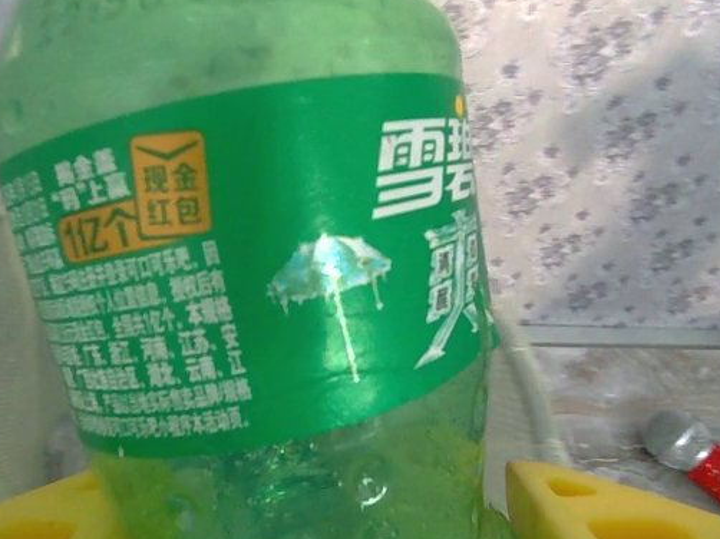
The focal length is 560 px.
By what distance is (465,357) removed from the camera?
65 mm

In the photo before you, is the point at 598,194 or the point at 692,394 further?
the point at 692,394

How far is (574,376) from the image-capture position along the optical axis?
573mm

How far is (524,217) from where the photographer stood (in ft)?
1.662

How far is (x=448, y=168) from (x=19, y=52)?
0.153 ft

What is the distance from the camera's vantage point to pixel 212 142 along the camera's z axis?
4.9 cm

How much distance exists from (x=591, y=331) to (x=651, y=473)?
0.524 ft

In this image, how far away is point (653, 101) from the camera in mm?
428

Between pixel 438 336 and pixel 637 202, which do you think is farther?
pixel 637 202

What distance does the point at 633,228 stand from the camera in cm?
53.1

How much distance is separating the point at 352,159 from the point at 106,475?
4.4cm

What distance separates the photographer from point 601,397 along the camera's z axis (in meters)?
0.560

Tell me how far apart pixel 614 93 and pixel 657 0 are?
2.62 inches

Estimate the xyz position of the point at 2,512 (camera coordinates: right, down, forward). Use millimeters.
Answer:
(-46, 31, 69)

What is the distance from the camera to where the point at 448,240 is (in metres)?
0.062

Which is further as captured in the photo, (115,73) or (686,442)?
(686,442)

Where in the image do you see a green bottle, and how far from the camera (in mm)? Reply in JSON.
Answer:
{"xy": [250, 265], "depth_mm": 51}

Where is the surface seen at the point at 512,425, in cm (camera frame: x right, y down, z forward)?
(5.6, 5.8, 21.0)
